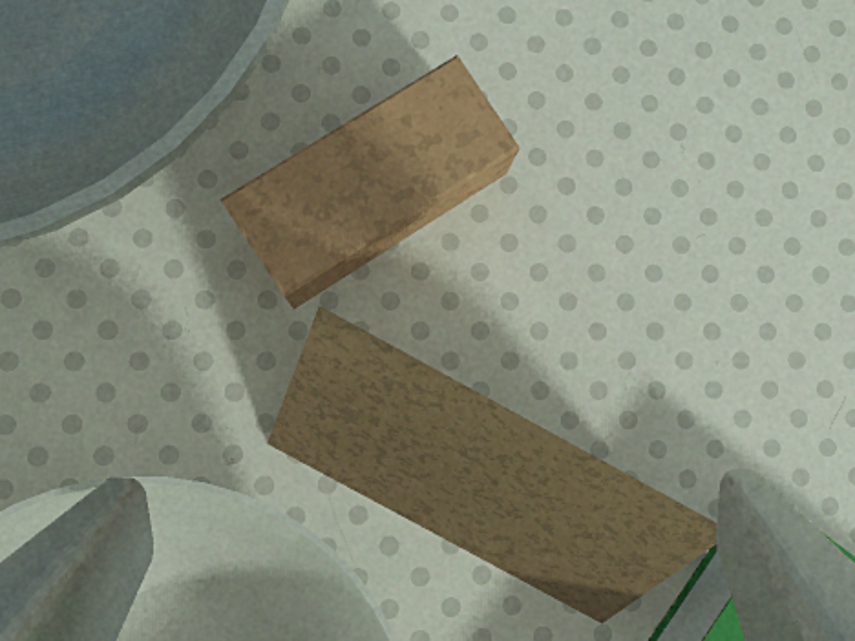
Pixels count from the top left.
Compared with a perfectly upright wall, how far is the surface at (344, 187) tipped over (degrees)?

90°

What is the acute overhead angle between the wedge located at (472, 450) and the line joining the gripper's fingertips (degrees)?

29°

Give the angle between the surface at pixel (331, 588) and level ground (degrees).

65°

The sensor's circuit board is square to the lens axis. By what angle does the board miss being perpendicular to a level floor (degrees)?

84°

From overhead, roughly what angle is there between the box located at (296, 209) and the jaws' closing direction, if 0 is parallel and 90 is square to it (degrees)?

33°

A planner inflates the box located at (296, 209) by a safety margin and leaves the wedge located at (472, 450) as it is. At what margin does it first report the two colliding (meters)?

0.009 meters

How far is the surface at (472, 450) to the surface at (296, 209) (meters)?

0.063 meters

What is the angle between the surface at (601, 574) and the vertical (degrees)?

30°

